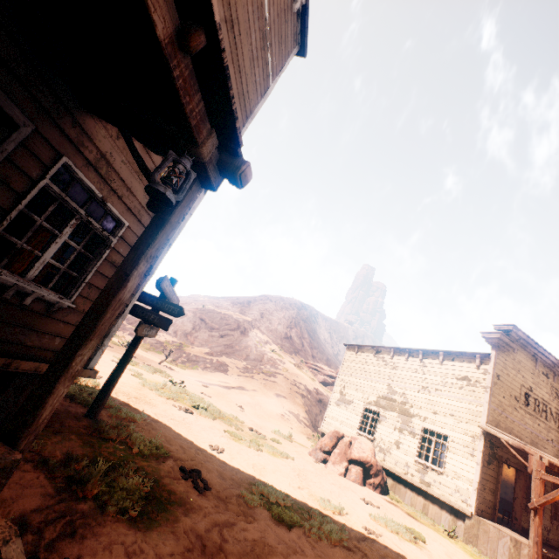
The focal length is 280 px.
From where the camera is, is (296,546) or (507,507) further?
(507,507)

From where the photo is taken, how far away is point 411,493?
12.5 metres

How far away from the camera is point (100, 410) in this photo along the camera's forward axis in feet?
18.6

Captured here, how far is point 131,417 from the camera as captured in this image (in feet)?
22.1

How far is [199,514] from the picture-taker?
161 inches

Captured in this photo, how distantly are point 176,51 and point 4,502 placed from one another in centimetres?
426

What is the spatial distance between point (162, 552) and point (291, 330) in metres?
55.7

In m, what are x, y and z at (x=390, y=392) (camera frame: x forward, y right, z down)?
(15.94, 6.35, 6.45)

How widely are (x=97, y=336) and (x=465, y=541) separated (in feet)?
47.4

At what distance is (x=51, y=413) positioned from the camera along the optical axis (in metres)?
2.06

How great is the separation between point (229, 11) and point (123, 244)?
4607 millimetres

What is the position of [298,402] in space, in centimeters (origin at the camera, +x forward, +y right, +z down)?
(2844, 191, 1249)

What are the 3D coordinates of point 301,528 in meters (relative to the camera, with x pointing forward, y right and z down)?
(5.26, 0.42, 4.69)

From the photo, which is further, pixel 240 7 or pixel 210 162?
pixel 240 7

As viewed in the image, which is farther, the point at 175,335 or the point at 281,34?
the point at 175,335

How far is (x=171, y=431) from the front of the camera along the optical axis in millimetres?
7102

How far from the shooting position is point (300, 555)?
4.26m

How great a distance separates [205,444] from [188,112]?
839 centimetres

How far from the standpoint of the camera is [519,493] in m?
11.6

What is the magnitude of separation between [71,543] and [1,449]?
1.70 meters

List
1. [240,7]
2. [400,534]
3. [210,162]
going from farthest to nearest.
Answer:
[400,534] → [240,7] → [210,162]

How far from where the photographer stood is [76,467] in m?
3.78

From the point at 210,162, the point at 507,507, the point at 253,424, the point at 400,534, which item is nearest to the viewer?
the point at 210,162
